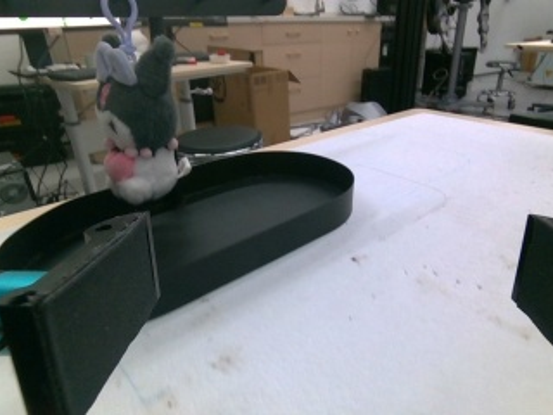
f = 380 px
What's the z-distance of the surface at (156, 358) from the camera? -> 20.7cm.
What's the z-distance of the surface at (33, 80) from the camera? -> 147.8cm.
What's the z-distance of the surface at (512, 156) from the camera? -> 50.5cm.
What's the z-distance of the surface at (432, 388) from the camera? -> 18.1cm.
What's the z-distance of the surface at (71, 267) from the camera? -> 6.5cm.
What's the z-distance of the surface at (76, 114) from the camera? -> 163.8cm.
